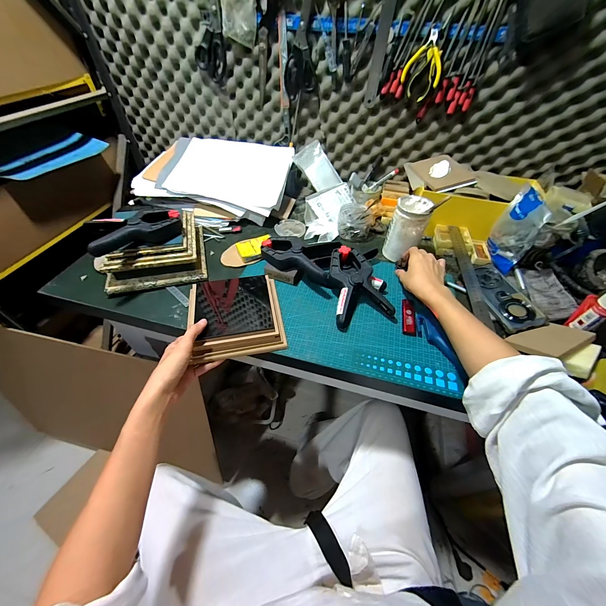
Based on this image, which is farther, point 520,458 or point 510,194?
point 510,194

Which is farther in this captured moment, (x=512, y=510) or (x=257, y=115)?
(x=257, y=115)

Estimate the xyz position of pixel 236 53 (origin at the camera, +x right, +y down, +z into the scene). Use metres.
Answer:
(-0.162, -0.606, 0.653)

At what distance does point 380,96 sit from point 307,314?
0.549m

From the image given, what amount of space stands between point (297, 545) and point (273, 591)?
0.213ft

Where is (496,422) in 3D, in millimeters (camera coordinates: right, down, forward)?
(222, 136, 308)

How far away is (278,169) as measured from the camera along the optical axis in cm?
73.3

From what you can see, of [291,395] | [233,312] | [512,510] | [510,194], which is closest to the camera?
[512,510]

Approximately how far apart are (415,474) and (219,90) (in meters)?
1.047

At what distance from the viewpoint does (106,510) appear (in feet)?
0.929

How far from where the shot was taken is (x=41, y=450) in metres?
0.974

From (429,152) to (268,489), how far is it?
116.9cm

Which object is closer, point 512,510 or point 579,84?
point 512,510

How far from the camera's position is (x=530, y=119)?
599mm

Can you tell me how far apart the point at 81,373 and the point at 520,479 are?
96.3 cm

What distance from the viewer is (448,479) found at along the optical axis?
0.926m

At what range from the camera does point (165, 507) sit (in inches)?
19.22

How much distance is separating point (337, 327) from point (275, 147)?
57.5cm

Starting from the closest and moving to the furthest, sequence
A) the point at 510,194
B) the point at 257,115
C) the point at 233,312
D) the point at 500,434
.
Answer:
the point at 500,434
the point at 510,194
the point at 257,115
the point at 233,312

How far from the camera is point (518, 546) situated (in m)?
0.262

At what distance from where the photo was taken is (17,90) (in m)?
0.629

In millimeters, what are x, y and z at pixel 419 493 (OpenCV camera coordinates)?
(228, 372, 527)

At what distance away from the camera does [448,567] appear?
0.837m
